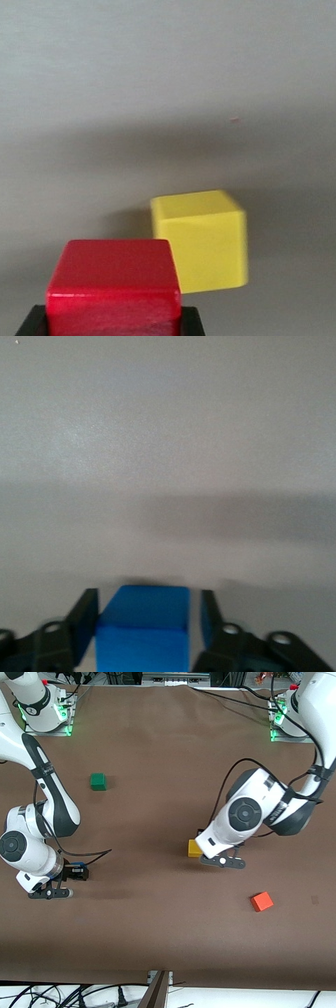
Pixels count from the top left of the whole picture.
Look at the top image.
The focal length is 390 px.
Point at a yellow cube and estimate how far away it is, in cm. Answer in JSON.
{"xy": [201, 241], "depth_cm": 22.4}
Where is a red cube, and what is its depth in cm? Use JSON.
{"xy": [113, 321], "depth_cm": 14.5}
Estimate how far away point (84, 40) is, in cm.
23.7
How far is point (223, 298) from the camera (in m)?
0.287
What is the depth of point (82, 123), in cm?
25.0
